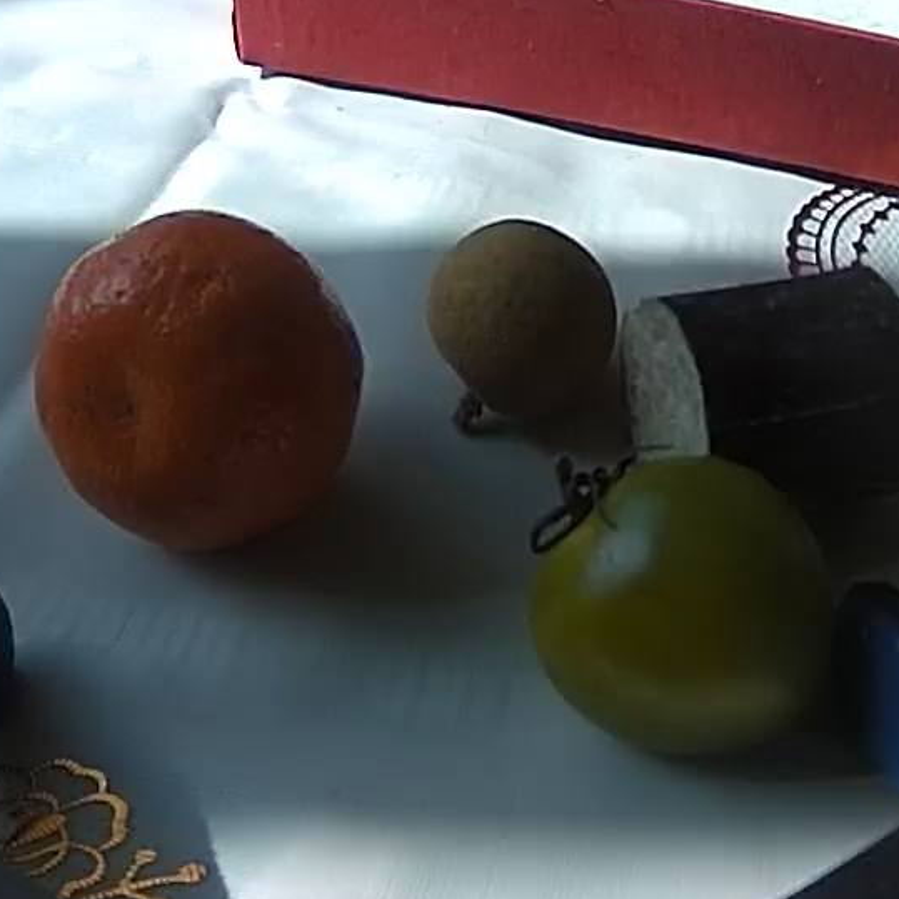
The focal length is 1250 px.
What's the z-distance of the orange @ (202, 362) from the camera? Around 14.8 cm
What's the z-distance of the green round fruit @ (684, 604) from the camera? Around 12.8 cm
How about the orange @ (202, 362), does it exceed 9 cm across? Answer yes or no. No
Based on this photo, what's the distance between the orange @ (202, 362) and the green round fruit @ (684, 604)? Around 6.3 cm
